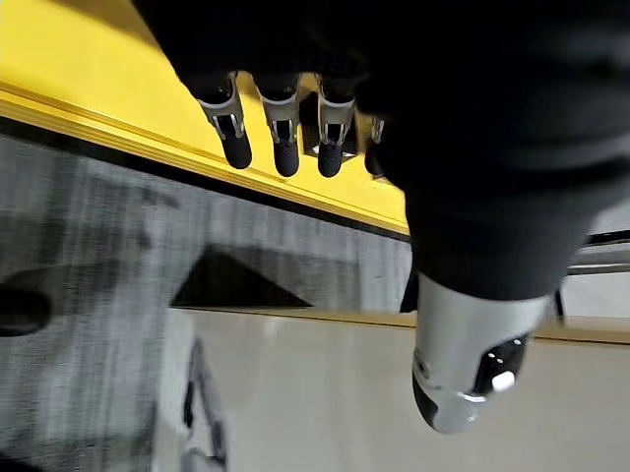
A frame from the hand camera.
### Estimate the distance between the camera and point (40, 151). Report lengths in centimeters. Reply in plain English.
The camera's distance to point (40, 151) comes out to 47.4 cm.

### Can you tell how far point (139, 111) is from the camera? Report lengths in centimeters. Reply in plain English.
Point (139, 111) has a depth from the camera of 35.4 cm.

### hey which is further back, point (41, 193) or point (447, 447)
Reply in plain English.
Ranking point (41, 193) and point (447, 447) by depth, the farther comes out as point (41, 193).

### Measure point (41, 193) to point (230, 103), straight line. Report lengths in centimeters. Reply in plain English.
The direct distance between point (41, 193) and point (230, 103) works out to 53.9 cm.

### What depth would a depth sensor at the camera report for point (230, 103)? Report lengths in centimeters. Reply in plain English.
Point (230, 103) sits 12.0 cm from the camera.

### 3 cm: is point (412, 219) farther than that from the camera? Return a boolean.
true

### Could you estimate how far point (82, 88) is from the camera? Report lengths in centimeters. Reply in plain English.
The estimated depth of point (82, 88) from the camera is 32.8 cm.

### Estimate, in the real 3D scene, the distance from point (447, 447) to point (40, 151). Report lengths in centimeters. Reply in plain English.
Going straight from point (447, 447) to point (40, 151) covers 66.4 cm.

